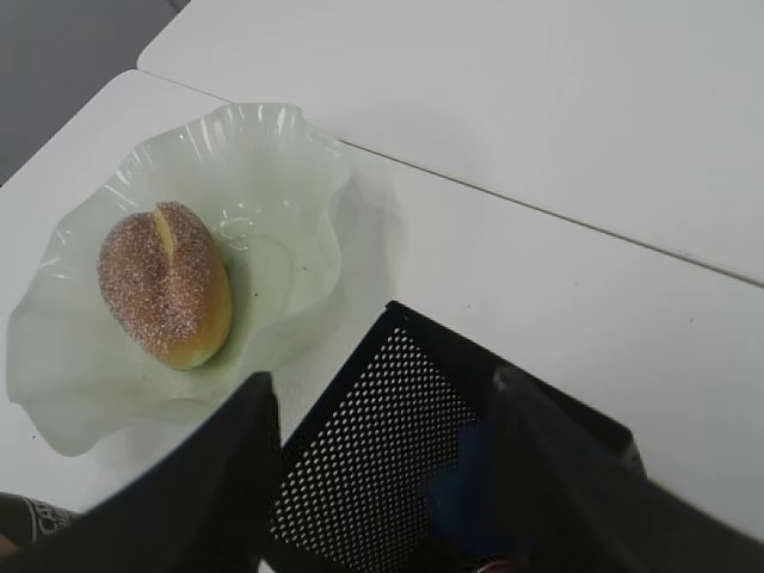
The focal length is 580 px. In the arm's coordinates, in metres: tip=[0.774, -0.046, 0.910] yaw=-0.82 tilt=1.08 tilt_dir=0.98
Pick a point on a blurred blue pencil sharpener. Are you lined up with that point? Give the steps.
Blurred blue pencil sharpener: at (472, 479)
Spot straight below the gripper: (514, 514)
Error right in the image: about -0.007 m
Error up in the image: about 0.007 m
Image right, in the arm's axes = (cos(yaw), sin(yaw)) = (cos(-0.82), sin(-0.82)) = (0.682, -0.731)
Image up, in the arm's axes = (-sin(yaw), cos(yaw)) = (0.731, 0.682)
Move = error right * image right + error up * image up = -0.007 * (0.682, -0.731) + 0.007 * (0.731, 0.682) = (0.000, 0.010) m
New position = tip + move = (0.774, -0.046) + (0.000, 0.010) = (0.774, -0.036) m
Length of the move = sqrt(0.000^2 + 0.010^2) = 0.010 m
Lined up (within 0.02 m)? 0.010 < 0.02, so yes
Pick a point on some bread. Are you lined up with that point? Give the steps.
Bread: at (165, 283)
Spot straight below the gripper: (514, 514)
Error right in the image: about -0.155 m
Error up in the image: about 0.120 m
Image right, in the arm's axes = (cos(yaw), sin(yaw)) = (cos(-0.82), sin(-0.82)) = (0.682, -0.731)
Image up, in the arm's axes = (-sin(yaw), cos(yaw)) = (0.731, 0.682)
Move = error right * image right + error up * image up = -0.155 * (0.682, -0.731) + 0.120 * (0.731, 0.682) = (-0.018, 0.195) m
New position = tip + move = (0.774, -0.046) + (-0.018, 0.195) = (0.756, 0.149) m
Length of the move = sqrt((-0.018)^2 + 0.195^2) = 0.196 m
Lined up (within 0.02 m)? 0.196 >= 0.02, so no
